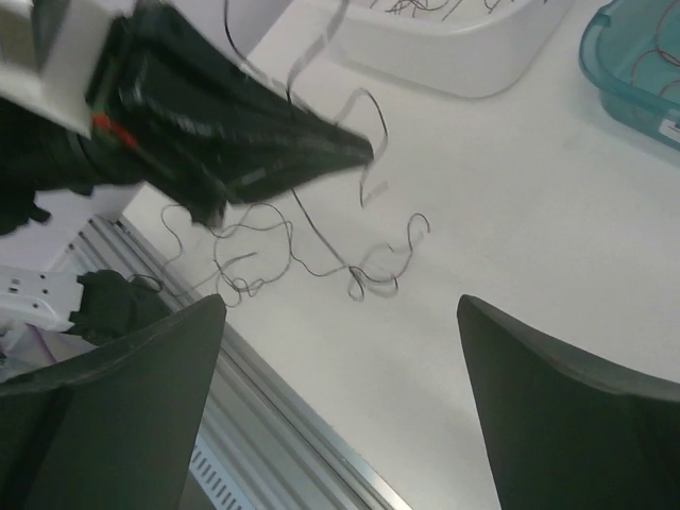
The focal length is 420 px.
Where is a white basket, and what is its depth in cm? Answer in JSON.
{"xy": [473, 53], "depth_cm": 46.9}
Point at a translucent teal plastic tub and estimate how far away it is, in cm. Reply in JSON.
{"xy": [631, 37], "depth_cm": 48.7}
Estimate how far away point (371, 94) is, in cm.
63.8
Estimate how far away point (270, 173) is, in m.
0.229
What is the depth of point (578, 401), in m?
0.075
